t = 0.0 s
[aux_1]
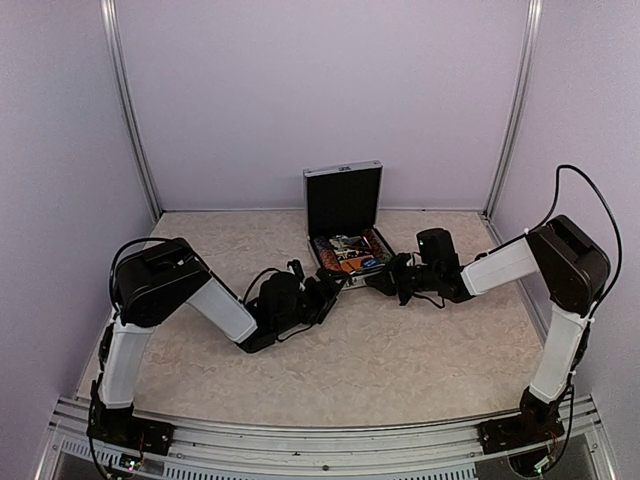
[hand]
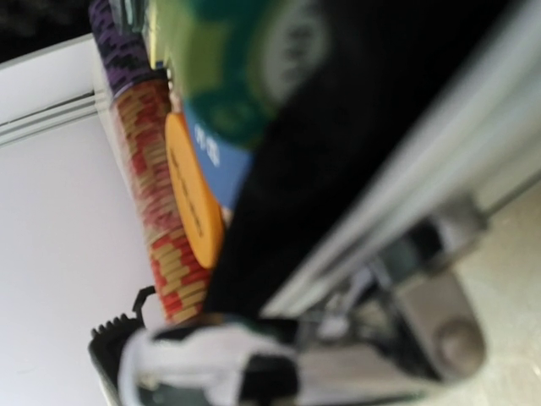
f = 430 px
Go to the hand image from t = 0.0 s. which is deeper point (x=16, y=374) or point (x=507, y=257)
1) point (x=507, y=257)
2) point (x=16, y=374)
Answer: 2) point (x=16, y=374)
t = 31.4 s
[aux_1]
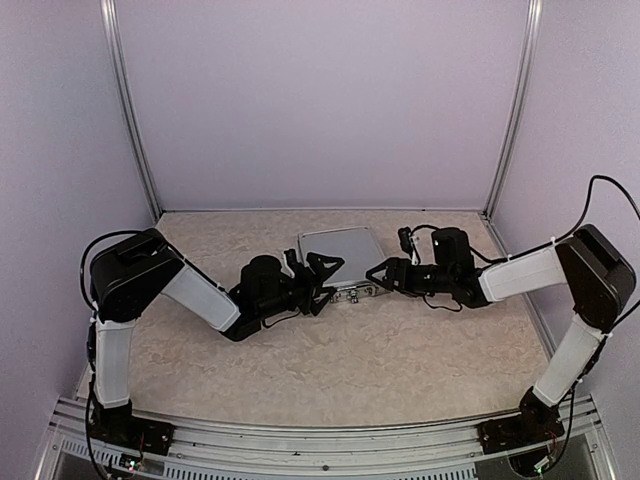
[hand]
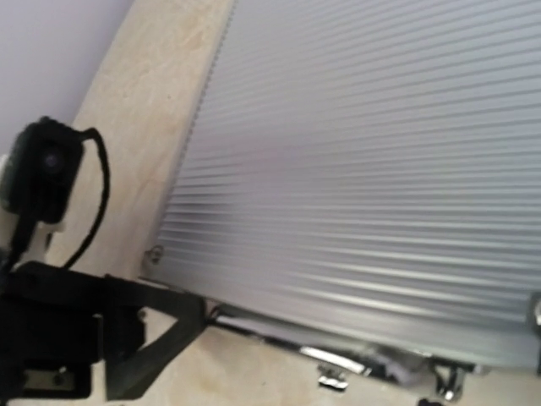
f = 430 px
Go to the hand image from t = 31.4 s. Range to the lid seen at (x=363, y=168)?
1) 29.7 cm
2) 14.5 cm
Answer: 2) 14.5 cm
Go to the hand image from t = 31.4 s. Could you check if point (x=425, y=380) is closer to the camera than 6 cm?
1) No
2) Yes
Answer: 1) No
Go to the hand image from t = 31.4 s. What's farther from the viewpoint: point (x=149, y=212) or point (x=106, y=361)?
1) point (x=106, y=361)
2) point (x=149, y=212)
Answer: 2) point (x=149, y=212)
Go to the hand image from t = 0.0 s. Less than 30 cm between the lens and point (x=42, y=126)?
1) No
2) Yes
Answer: 1) No
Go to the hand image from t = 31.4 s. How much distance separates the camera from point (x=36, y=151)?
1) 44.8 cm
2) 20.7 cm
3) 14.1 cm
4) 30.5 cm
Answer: 2) 20.7 cm
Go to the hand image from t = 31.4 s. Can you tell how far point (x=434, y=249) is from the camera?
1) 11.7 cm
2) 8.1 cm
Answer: 1) 11.7 cm
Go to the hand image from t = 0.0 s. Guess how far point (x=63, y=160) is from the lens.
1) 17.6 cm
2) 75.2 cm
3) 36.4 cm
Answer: 2) 75.2 cm
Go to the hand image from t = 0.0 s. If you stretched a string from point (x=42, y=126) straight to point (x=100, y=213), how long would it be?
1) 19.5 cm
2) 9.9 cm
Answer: 1) 19.5 cm
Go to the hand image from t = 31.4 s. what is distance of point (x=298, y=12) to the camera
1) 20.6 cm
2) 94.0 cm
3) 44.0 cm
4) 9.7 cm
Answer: 1) 20.6 cm
